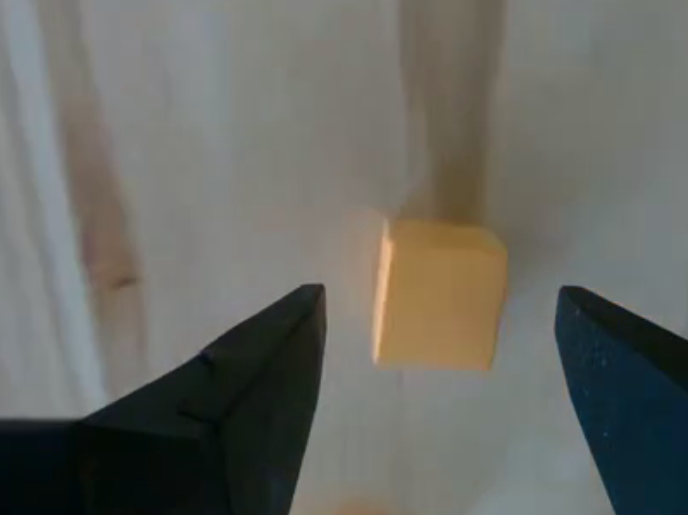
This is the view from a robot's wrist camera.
Question: Along the approach vector, what's the offset from the TCP to the small orange block? No need to be exact.
Answer: 2 centimetres.

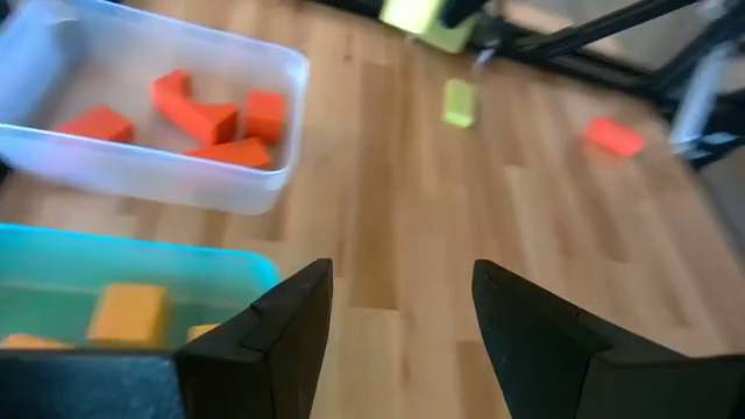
Question: Along the approach vector, what's the offset from the TCP to the orange block at pixel (99, 123)? No need to be exact.
Answer: 18 centimetres.

